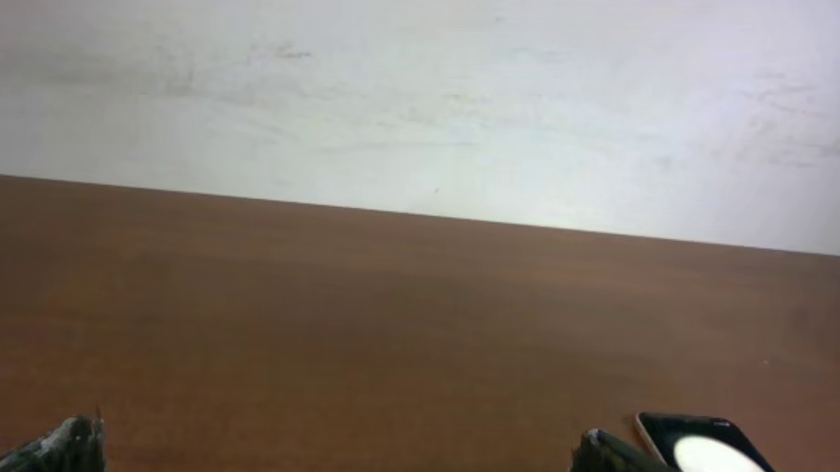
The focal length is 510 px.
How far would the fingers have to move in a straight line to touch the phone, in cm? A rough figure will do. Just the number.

35

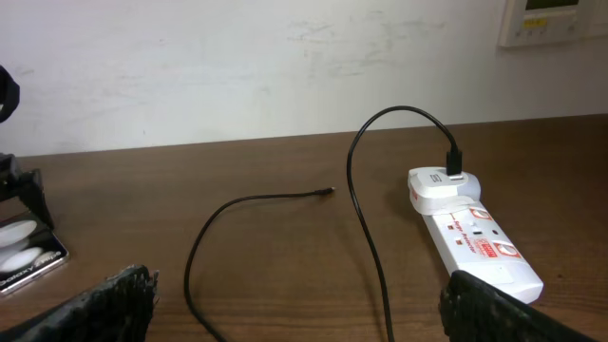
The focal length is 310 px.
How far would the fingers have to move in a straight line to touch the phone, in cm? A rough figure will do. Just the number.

44

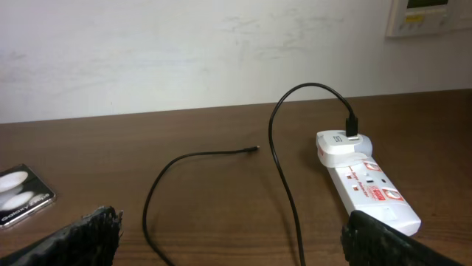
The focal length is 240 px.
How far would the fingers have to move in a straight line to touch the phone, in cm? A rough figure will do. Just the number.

44

